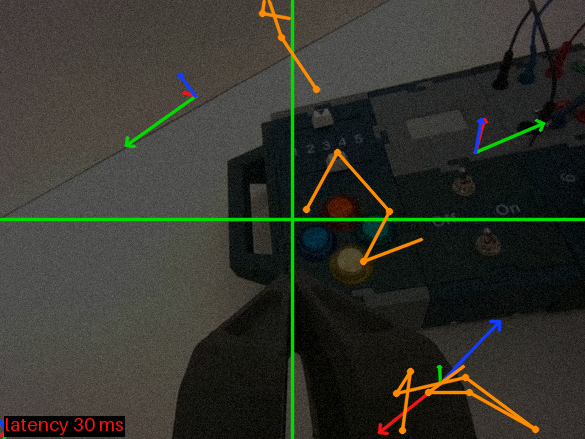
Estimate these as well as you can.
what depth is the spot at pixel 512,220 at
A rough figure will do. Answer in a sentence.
It's roughly 307 mm from the lens.
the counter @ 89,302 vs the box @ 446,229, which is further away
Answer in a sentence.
I'd go with the counter.
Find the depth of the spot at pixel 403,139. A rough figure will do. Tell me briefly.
Maybe 364 mm.
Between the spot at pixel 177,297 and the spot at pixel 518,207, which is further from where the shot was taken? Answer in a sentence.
The more distant is the spot at pixel 177,297.
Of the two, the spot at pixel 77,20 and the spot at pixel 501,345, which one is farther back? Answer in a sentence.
That's the spot at pixel 77,20.
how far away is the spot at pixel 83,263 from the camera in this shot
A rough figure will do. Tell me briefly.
About 469 mm.
